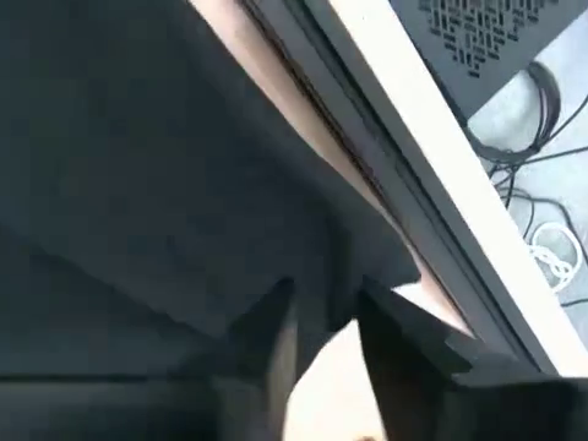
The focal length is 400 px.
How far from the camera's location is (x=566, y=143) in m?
1.183

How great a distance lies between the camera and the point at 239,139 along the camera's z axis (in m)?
0.142

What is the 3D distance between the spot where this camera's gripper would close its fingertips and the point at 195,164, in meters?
0.067

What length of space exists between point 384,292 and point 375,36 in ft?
0.301

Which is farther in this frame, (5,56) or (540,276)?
(540,276)

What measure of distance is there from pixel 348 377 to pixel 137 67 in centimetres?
15.6

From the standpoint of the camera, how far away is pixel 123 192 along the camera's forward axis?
0.140m

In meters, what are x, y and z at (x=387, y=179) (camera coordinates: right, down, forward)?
(0.036, -0.016, 0.155)

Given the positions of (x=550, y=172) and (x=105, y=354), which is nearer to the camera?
(x=105, y=354)

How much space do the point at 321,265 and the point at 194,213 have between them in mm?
53

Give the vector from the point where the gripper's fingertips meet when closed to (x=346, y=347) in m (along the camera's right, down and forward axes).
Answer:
(0.015, 0.039, 0.072)

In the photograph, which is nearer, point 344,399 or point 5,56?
point 5,56

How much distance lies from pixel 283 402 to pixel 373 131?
0.337 ft

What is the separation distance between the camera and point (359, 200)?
155mm

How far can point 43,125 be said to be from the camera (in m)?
0.129

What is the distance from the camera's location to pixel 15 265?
5.52 inches

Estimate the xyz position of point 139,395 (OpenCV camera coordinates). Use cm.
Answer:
(-1.3, 1.5, 3.4)

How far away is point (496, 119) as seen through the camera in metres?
1.063

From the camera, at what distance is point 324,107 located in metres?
0.146

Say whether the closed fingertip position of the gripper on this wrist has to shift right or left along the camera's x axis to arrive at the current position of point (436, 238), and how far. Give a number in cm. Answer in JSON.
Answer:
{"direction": "right", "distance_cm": 5.1}

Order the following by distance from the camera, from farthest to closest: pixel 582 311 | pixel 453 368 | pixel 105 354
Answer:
pixel 582 311 → pixel 105 354 → pixel 453 368

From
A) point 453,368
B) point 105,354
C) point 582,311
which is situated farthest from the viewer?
point 582,311

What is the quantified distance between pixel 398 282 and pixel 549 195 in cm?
128.9

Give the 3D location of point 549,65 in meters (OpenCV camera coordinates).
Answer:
(0.690, -0.419, 1.082)

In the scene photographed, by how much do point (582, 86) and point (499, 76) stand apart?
88.1cm

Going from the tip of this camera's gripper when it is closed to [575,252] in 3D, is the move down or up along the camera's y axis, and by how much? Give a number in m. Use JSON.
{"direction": "down", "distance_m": 0.086}

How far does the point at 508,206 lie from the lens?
1.202 meters
